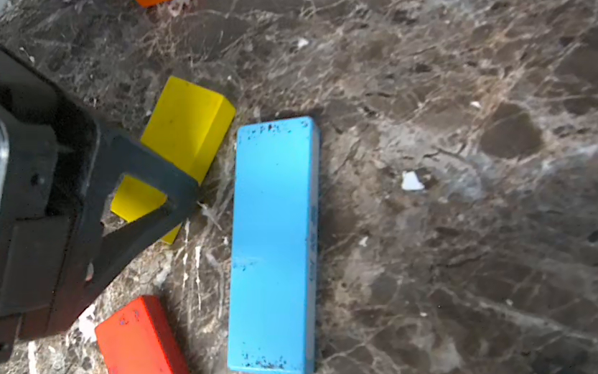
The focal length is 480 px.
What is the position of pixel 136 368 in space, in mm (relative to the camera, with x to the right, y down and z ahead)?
(-64, 68, 181)

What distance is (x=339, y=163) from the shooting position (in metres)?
0.20

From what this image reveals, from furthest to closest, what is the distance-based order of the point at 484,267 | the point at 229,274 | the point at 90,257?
the point at 229,274 → the point at 484,267 → the point at 90,257

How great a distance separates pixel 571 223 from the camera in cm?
17.4

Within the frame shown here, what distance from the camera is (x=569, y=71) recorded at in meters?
0.18

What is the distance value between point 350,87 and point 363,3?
3.0cm

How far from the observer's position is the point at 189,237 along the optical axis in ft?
0.67

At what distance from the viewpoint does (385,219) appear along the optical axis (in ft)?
0.61

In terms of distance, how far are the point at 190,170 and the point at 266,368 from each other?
0.256 feet

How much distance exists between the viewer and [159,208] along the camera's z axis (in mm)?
179

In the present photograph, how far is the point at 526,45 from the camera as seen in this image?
0.19m

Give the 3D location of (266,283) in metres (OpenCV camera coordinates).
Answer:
(-0.012, 0.032, 0.176)

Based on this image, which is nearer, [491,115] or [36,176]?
[36,176]

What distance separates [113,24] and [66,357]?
15.9 centimetres

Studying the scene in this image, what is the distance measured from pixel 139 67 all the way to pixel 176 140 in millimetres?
55

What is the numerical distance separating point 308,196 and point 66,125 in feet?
0.29

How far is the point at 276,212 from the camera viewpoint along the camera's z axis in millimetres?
181

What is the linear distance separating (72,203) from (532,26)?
154 mm

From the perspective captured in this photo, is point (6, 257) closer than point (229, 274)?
Yes

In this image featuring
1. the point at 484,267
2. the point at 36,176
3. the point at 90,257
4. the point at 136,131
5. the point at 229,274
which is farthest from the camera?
the point at 136,131

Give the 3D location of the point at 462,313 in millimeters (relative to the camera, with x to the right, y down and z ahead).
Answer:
(49, 38, 173)

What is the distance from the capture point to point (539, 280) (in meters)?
0.17

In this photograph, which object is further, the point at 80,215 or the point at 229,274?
the point at 229,274
